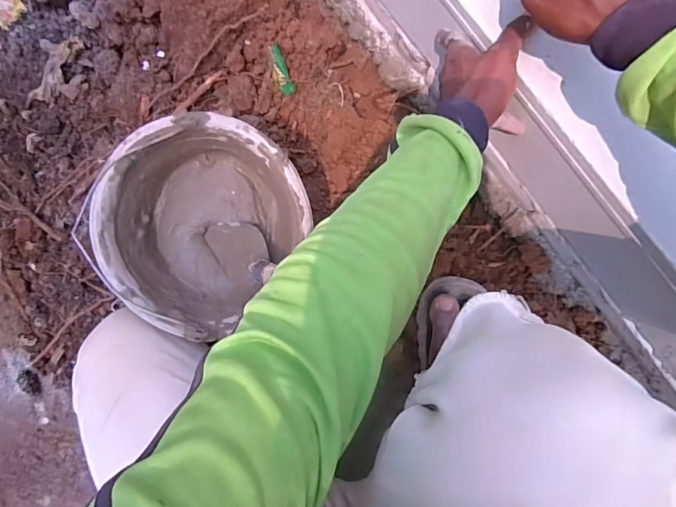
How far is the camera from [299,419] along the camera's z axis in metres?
0.226

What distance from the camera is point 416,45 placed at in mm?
620

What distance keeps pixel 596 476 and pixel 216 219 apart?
48.6 cm

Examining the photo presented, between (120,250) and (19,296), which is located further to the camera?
(19,296)

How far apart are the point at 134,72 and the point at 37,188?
0.916 ft

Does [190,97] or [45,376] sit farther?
[45,376]

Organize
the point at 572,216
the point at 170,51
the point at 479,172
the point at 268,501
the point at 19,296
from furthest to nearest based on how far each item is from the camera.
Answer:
1. the point at 19,296
2. the point at 170,51
3. the point at 572,216
4. the point at 479,172
5. the point at 268,501

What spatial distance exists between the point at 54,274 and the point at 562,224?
0.800 meters

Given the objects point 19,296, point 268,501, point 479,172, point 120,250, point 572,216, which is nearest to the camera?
point 268,501

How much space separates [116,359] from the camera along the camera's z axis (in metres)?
0.542

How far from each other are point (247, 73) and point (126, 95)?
0.730 ft

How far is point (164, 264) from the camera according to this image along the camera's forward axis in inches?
22.56

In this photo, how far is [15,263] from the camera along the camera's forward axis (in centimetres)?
79.1

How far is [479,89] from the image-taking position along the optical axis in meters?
0.388

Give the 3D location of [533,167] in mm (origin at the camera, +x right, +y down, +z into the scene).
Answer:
(256, -116, 594)

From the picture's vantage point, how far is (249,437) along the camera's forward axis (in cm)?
21.2

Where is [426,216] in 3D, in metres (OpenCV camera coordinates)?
(0.067, -0.031, 0.345)

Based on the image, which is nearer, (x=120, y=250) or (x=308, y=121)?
(x=120, y=250)

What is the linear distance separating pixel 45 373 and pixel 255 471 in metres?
0.903

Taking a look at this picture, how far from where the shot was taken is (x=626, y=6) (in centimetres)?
28.4

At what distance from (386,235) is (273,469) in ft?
0.555

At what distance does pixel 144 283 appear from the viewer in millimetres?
530

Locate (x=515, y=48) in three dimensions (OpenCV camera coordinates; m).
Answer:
(0.157, -0.184, 0.391)
